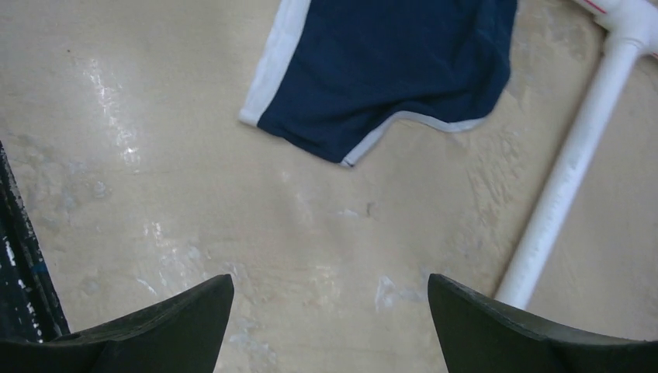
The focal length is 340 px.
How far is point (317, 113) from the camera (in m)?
0.281
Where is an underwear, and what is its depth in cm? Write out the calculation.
Position in the image: (371, 62)
Opposite edges: (252, 83), (506, 83)
Apparent size = 506 - 252 = 254 px
True size ≈ 22.5 cm
Distance from the camera = focal length × true size / apparent size = 340 × 22.5 / 254 = 30.1 cm
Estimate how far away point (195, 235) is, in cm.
27.5
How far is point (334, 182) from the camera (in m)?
0.295
